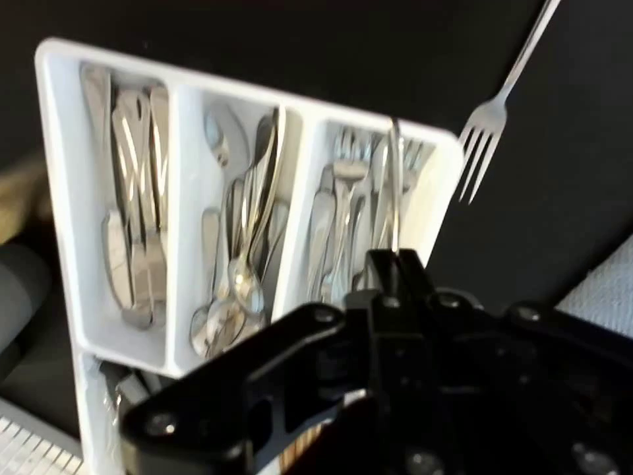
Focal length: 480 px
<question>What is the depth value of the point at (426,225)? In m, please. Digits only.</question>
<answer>0.354</answer>
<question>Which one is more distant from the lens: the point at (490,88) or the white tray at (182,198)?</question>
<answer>white tray at (182,198)</answer>
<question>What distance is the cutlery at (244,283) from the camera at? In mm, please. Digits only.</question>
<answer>408</answer>
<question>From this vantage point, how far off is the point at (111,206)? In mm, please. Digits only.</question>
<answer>407</answer>
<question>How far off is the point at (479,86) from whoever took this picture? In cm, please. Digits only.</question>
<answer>31.7</answer>
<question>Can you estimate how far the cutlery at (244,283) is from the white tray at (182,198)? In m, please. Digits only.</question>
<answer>0.089</answer>
